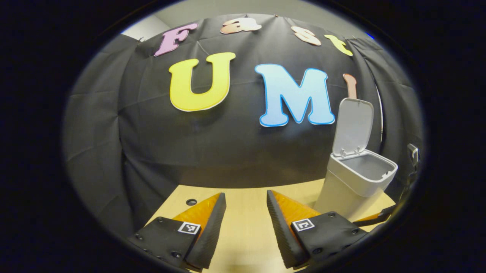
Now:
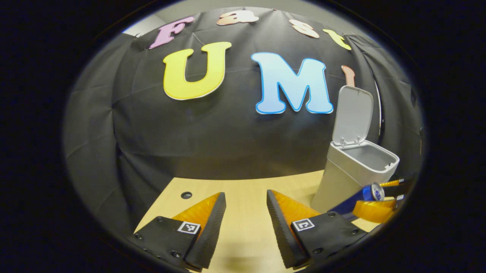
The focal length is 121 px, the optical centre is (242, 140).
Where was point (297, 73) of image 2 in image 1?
[299, 85]
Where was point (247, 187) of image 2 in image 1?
[250, 195]
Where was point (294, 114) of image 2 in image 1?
[296, 125]
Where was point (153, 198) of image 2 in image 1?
[158, 204]
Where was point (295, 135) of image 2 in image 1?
[298, 145]
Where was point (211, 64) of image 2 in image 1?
[216, 76]
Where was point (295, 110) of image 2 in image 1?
[297, 122]
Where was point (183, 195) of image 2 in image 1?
[188, 202]
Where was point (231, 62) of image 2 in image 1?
[235, 74]
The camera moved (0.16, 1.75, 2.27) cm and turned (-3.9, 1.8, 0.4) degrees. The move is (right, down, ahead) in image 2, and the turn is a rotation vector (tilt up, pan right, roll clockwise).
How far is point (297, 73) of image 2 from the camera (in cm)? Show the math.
In image 1: (299, 85)
Lens distortion: too large to triangulate
Depth ~ 43.0 cm
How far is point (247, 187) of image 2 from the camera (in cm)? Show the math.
In image 1: (250, 195)
Lens distortion: too large to triangulate
Depth ~ 53.3 cm
